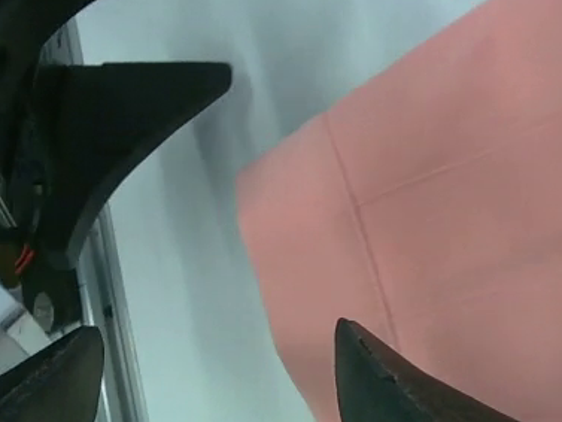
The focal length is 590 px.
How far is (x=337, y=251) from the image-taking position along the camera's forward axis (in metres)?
0.241

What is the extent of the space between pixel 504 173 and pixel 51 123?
0.181 m

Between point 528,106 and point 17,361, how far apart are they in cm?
18.2

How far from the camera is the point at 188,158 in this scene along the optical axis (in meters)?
0.332

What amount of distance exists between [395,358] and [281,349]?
0.491 ft

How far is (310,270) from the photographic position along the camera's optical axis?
0.820 ft

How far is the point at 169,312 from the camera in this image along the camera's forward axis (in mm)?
339

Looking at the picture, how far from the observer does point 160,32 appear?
35.6 centimetres

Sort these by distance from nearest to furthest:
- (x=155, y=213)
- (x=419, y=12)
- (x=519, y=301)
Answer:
1. (x=519, y=301)
2. (x=419, y=12)
3. (x=155, y=213)

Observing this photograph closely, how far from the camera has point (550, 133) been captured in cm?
18.5

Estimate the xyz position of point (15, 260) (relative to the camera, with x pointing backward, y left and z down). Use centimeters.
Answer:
(-44.6, 20.8, 3.8)

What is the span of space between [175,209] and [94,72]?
94mm

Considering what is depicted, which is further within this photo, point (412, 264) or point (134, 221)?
point (134, 221)

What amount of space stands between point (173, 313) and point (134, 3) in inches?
7.74

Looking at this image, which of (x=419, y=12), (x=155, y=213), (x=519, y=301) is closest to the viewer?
(x=519, y=301)

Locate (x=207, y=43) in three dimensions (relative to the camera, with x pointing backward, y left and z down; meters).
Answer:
(-0.325, 0.040, -0.090)

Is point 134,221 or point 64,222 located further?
point 134,221

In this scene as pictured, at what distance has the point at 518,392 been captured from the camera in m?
0.185

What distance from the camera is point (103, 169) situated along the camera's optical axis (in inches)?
10.01

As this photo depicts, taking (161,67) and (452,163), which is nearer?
(452,163)

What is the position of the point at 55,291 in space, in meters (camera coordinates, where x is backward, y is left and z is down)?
(-0.432, 0.171, 0.061)

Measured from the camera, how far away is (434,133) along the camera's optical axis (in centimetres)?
21.1
